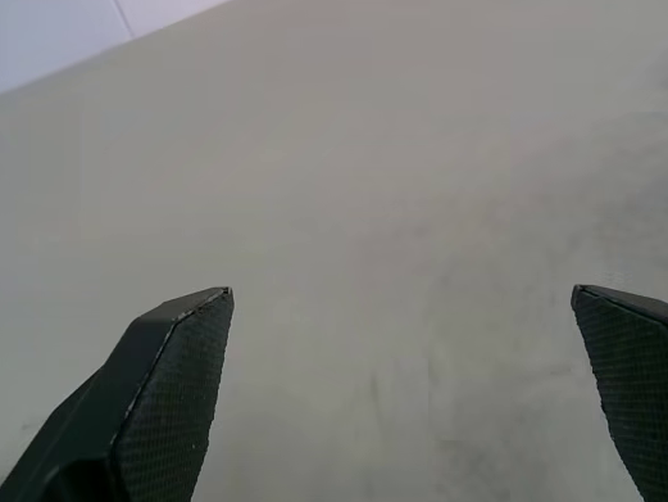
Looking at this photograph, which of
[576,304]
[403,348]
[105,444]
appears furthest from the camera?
[403,348]

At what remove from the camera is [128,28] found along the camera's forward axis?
541 mm

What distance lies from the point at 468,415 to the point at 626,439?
70 mm

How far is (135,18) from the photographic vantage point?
537 millimetres

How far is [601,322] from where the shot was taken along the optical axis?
0.092m

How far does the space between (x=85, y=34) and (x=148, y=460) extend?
0.579 meters

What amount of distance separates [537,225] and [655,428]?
137mm

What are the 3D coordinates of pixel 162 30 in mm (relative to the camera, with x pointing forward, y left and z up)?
(547, 184, 237)

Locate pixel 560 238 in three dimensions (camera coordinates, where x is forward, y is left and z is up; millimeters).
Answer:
(195, -89, 5)

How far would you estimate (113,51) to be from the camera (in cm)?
53.8

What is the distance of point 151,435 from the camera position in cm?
6.5

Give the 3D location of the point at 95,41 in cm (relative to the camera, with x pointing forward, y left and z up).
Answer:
(53.6, 25.0, 22.0)

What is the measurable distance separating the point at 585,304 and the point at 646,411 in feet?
0.086

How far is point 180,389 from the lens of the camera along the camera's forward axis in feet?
0.242

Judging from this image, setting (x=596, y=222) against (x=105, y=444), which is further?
(x=596, y=222)

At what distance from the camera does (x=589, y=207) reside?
203 millimetres

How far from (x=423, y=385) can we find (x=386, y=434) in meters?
0.021

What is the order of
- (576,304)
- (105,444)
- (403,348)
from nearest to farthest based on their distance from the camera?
(105,444)
(576,304)
(403,348)

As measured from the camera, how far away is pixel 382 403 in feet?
0.526

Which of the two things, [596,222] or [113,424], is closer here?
[113,424]

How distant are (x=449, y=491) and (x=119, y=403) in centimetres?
10.4

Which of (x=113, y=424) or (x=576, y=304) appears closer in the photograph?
(x=113, y=424)

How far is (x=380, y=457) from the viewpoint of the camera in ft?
0.479
